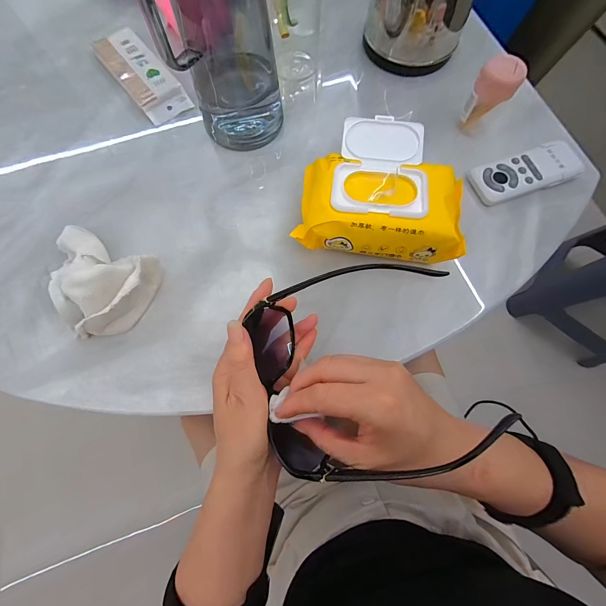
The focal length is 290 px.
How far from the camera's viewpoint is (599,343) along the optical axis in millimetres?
1035

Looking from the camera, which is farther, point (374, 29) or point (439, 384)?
point (439, 384)

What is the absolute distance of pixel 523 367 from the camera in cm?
132.9

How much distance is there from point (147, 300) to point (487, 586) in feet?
1.562

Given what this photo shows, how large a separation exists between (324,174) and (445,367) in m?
1.470

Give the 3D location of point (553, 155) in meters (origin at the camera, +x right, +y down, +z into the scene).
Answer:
(0.315, -0.185, 0.362)

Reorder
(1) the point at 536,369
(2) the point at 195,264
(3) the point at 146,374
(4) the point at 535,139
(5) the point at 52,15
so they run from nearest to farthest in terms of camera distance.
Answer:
(3) the point at 146,374
(2) the point at 195,264
(4) the point at 535,139
(5) the point at 52,15
(1) the point at 536,369

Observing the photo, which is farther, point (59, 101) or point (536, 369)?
point (536, 369)

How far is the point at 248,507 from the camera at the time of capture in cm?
22.1

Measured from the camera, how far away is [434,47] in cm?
40.4

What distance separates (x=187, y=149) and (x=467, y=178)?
369 mm

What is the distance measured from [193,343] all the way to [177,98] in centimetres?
35.1

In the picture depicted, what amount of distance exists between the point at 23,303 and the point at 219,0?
37.3 cm

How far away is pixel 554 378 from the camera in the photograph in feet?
4.165

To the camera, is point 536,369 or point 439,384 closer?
point 439,384

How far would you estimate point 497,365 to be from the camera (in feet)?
4.390

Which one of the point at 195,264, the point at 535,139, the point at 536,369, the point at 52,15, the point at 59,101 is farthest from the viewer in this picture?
the point at 536,369

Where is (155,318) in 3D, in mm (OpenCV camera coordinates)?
(-164, 17, 320)

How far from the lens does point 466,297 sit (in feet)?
1.078

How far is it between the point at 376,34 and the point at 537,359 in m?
1.413

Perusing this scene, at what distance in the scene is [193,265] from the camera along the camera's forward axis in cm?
33.7

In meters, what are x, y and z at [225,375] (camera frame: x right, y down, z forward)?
(-0.061, 0.056, 0.225)

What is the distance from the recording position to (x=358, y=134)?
31.6 cm
